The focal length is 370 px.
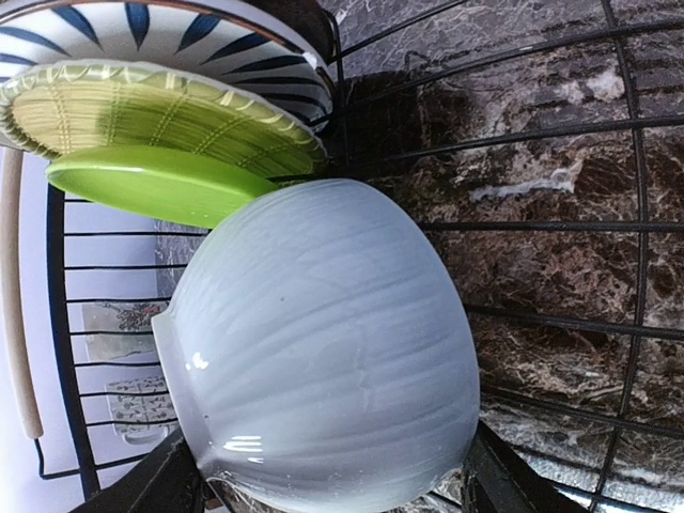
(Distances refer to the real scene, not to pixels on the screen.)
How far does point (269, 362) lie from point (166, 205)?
173 millimetres

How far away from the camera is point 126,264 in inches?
24.05

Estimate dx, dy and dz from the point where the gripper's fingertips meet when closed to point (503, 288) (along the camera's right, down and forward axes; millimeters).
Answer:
(63, -41, 30)

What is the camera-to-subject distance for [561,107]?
0.10 metres

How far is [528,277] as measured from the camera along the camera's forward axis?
11.6 centimetres

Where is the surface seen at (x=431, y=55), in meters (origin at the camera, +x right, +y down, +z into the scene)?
(0.044, -0.089, 0.141)

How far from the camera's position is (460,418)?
79 millimetres

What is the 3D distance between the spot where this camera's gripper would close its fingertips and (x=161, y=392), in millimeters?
526

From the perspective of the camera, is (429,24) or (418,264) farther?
(429,24)

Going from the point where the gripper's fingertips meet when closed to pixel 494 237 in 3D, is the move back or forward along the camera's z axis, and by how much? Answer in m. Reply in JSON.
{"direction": "forward", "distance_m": 0.033}

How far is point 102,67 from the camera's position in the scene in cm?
7.7

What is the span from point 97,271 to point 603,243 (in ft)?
2.31

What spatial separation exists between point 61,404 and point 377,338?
2.385ft

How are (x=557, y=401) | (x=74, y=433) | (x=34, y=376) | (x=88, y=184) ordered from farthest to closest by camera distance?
(x=34, y=376), (x=74, y=433), (x=88, y=184), (x=557, y=401)

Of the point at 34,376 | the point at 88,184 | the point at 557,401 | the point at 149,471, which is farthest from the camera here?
the point at 34,376

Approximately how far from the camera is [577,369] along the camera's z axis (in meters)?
0.10

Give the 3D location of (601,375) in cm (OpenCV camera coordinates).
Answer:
(8.9, 3.9, 9.4)

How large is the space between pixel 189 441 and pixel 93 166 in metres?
0.10

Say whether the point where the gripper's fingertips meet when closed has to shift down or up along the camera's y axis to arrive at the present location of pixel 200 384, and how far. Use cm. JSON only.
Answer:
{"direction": "up", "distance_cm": 2.3}

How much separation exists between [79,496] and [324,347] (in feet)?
2.69

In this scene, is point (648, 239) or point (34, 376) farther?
point (34, 376)

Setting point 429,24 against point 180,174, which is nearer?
point 180,174

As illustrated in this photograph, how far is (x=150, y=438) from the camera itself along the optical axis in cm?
52.0

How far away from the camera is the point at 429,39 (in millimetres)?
141

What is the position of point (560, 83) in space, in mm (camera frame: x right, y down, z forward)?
(79, -60, 100)

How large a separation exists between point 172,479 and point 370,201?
84 mm

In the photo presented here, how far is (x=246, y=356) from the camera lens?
7.5cm
